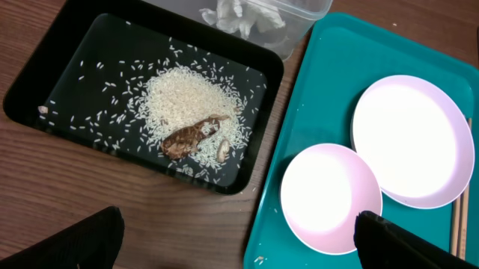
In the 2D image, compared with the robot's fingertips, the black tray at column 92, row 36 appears higher.
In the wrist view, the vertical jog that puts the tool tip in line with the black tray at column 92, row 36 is 4.9 centimetres up.
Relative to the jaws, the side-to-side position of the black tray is 19.2 centimetres left.
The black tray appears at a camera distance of 31.2 centimetres.
